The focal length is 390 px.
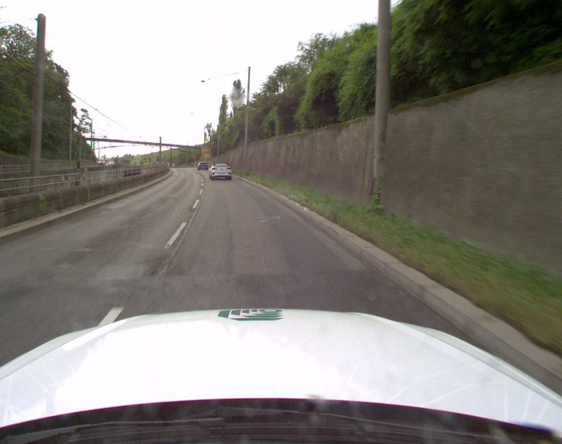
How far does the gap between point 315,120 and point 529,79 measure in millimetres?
17115

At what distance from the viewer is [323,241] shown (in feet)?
24.8

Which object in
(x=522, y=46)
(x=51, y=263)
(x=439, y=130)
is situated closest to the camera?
(x=51, y=263)

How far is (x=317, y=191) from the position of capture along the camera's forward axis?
15.1 metres

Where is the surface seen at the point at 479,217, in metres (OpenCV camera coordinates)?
(2.85, -0.11, 6.02)

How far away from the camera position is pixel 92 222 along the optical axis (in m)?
9.69

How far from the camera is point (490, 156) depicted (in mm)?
5810

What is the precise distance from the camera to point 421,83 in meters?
11.6

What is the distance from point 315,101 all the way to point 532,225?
14475mm

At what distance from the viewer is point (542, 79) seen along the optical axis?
4.92 metres

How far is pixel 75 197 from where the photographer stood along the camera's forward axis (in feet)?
39.4

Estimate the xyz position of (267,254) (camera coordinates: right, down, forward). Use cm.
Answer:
(-25, 51, 664)

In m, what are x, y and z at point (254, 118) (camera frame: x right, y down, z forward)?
(-2.91, -10.95, 40.53)

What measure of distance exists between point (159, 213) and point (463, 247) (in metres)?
8.28

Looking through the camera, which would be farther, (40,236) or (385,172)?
(385,172)

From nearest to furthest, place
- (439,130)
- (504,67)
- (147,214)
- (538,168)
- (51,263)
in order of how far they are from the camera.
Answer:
(538,168) < (51,263) < (439,130) < (504,67) < (147,214)

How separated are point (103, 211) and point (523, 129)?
1079 cm

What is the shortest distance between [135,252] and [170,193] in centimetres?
1222

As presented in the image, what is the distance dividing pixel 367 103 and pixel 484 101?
862 centimetres

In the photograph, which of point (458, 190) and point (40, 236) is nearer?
point (458, 190)

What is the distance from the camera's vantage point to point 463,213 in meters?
6.42

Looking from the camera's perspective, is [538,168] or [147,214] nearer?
[538,168]

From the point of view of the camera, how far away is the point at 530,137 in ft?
16.6
